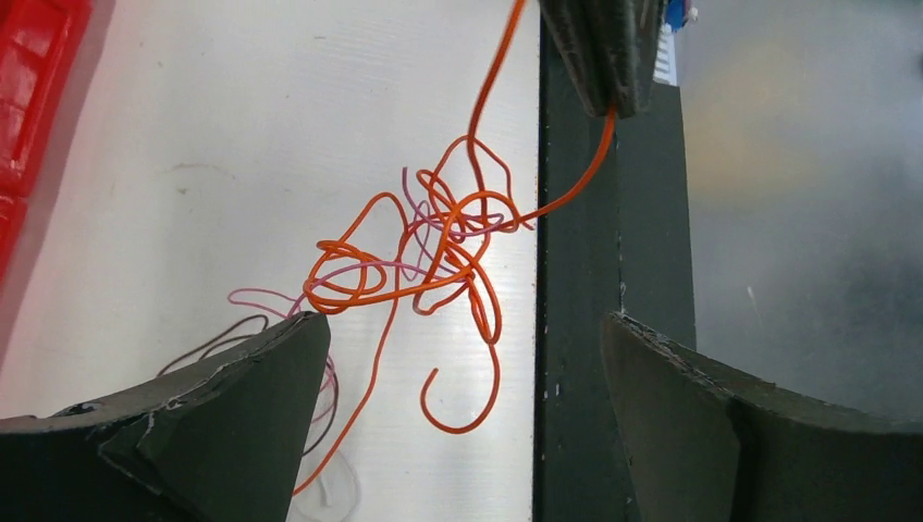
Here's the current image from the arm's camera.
With the gripper as reference, the red tray at column 42, row 24 sits to the left.
From where the picture was taken, the red tray at column 42, row 24 is about 24.5 cm away.
